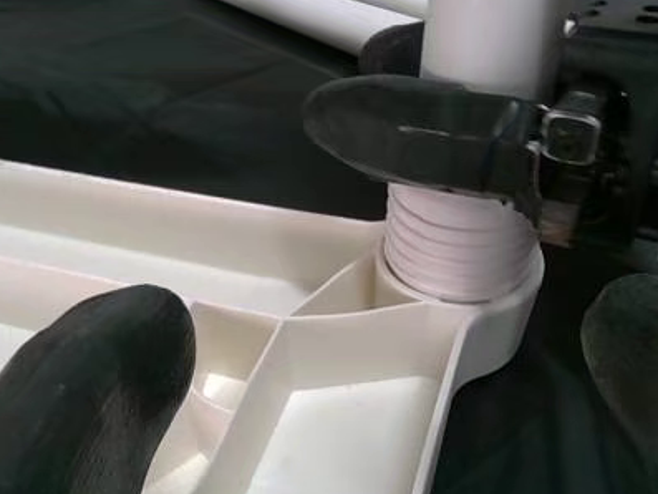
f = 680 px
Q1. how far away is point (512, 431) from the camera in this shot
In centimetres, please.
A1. approx. 21.7 centimetres

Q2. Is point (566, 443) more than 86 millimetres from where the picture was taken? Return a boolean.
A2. true

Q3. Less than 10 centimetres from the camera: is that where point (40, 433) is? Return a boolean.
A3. true

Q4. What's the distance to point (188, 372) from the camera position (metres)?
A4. approx. 0.098 metres

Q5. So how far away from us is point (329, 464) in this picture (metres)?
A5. approx. 0.188 metres

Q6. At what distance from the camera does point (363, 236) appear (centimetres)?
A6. approx. 22.9 centimetres

